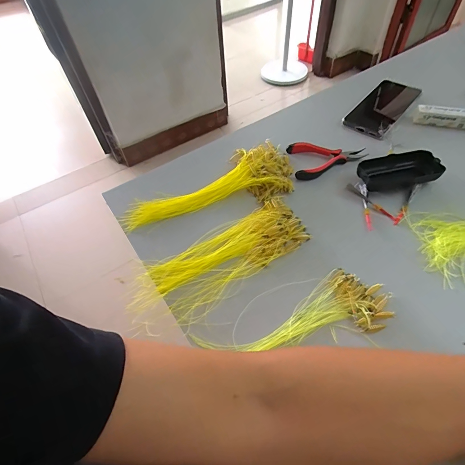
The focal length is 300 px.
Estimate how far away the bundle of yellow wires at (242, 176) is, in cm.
43.2
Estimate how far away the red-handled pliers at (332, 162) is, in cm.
45.8
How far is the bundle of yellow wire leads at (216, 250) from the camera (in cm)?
35.7
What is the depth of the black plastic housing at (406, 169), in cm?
42.4
